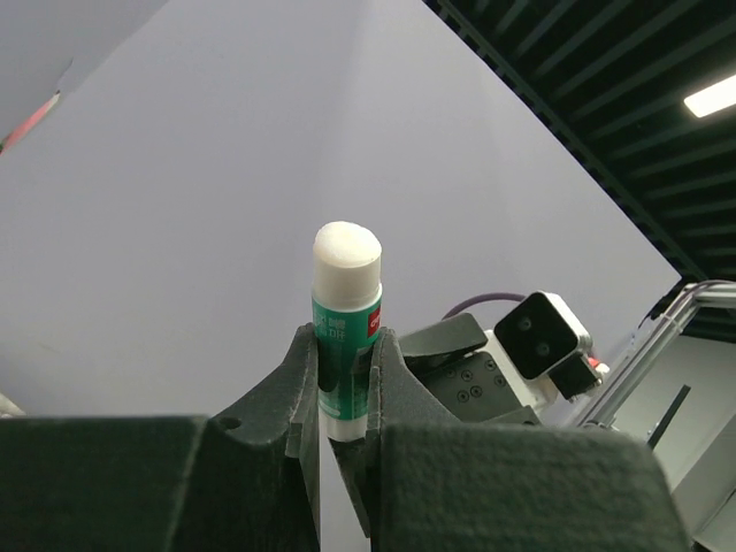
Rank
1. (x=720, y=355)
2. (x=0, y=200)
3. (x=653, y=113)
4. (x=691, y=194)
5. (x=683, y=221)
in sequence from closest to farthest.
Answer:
1. (x=0, y=200)
2. (x=653, y=113)
3. (x=691, y=194)
4. (x=683, y=221)
5. (x=720, y=355)

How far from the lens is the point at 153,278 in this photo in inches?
29.32

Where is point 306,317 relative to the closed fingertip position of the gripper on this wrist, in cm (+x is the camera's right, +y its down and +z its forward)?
(-10.5, 4.3, 62.3)

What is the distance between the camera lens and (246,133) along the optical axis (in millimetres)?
754

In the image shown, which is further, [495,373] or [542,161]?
[542,161]

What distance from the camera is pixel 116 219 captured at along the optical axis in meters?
0.737

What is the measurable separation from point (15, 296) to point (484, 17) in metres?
2.484

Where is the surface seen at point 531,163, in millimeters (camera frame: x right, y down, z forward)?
(287, -211, 805)

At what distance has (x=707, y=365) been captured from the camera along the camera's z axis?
9.823ft

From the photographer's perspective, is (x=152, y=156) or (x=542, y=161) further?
(x=542, y=161)

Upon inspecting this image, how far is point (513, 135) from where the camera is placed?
80.0cm

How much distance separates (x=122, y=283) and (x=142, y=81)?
0.335 metres

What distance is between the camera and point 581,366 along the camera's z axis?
25.1cm

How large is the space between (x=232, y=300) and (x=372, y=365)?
0.692 meters

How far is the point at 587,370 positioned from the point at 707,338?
3.663m

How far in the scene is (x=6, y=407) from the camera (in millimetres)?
668

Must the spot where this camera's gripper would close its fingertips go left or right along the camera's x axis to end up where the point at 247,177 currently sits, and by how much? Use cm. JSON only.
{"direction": "left", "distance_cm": 20.2}

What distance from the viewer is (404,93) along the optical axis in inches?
30.65

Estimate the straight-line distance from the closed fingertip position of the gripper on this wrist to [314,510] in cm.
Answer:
7.6

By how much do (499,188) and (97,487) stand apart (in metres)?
0.829

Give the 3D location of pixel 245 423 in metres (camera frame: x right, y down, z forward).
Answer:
(-0.021, 0.023, 0.073)

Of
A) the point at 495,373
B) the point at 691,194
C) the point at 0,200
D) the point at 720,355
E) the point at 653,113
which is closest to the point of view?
the point at 495,373

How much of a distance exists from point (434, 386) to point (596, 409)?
2.327ft

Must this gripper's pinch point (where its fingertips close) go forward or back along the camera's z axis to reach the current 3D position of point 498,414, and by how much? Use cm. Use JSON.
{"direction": "forward", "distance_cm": 8.9}

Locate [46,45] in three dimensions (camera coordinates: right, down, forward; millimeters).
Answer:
(-519, -377, 712)

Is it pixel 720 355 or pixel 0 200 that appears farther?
pixel 720 355

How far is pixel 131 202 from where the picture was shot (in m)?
0.738
